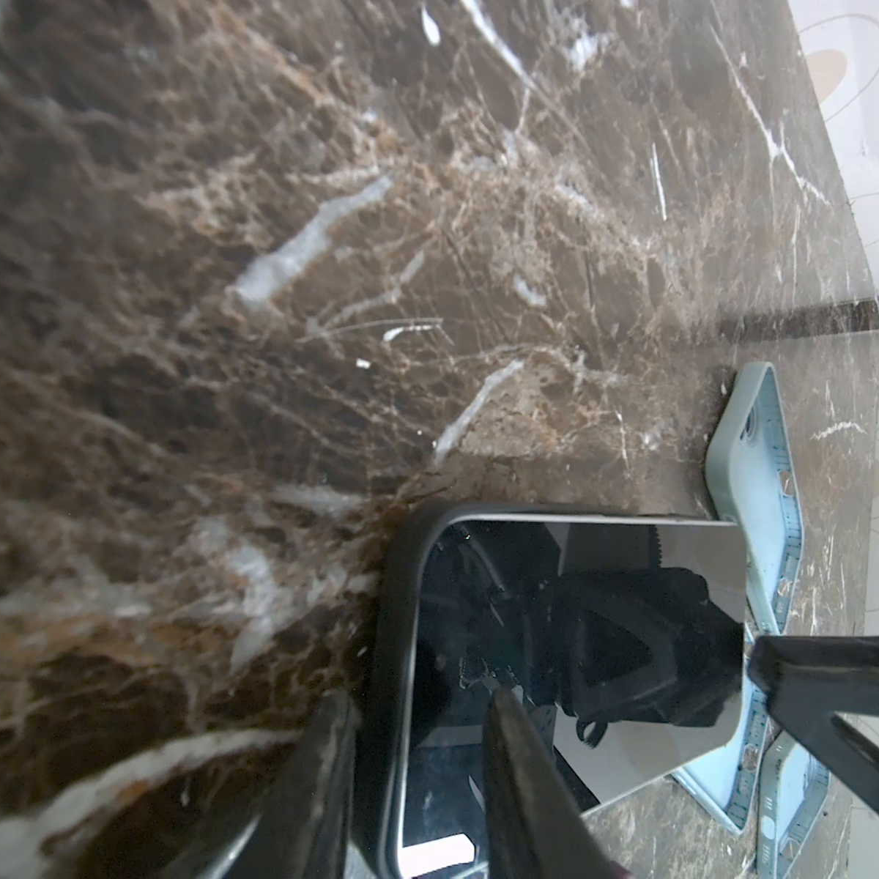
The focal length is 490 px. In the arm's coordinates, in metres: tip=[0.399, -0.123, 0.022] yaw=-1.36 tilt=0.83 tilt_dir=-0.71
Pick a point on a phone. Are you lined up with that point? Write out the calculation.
Phone: at (581, 609)
Where the gripper would land, going straight down: (405, 720)
Error right in the picture ≈ 0.055 m
Error up in the picture ≈ 0.009 m
Picture right, in the arm's axes = (cos(yaw), sin(yaw)) = (cos(-1.36), sin(-1.36)) = (0.209, -0.978)
Picture up, in the arm's axes = (-sin(yaw), cos(yaw)) = (0.978, 0.209)
Move = error right × picture right + error up × picture up = 0.055 × (0.209, -0.978) + 0.009 × (0.978, 0.209) = (0.020, -0.052) m
Target = tip + move = (0.399, -0.123) + (0.020, -0.052) = (0.419, -0.175) m
Length of the move = √(0.020² + (-0.052)²) = 0.056 m
Lined up (within 0.02 m)? 0.056 ≥ 0.02, so no
